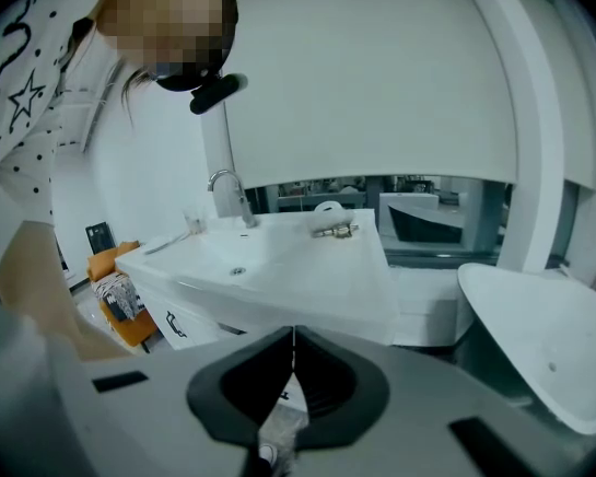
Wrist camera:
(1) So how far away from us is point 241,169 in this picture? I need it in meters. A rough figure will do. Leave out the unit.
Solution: 0.90
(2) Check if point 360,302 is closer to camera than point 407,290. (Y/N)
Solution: Y
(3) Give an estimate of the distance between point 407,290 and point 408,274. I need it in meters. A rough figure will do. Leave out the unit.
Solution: 0.14
